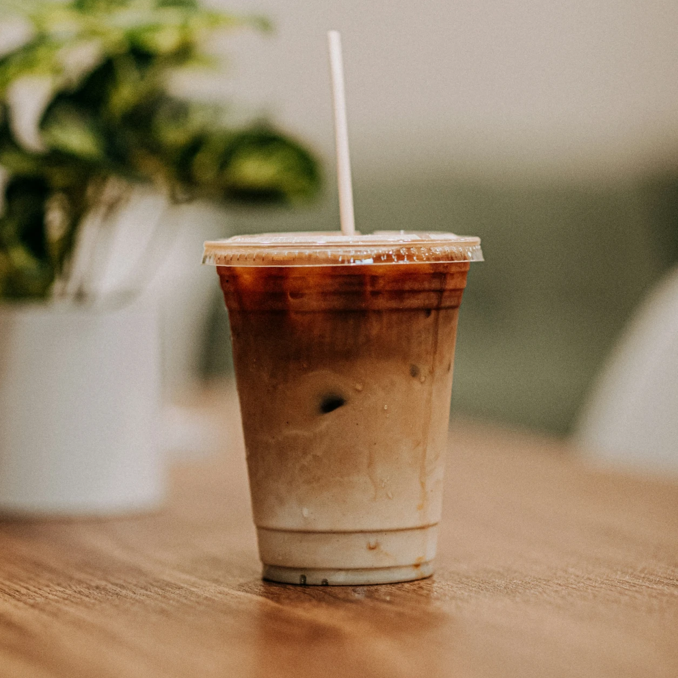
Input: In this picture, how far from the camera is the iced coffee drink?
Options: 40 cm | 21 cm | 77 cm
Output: 77 cm
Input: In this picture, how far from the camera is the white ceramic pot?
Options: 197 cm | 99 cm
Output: 99 cm
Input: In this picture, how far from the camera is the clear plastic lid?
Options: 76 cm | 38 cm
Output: 76 cm
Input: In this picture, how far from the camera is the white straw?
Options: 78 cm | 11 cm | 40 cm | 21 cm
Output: 78 cm
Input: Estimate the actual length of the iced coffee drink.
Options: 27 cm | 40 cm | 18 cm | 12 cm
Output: 12 cm
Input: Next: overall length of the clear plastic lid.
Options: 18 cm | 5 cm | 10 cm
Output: 10 cm
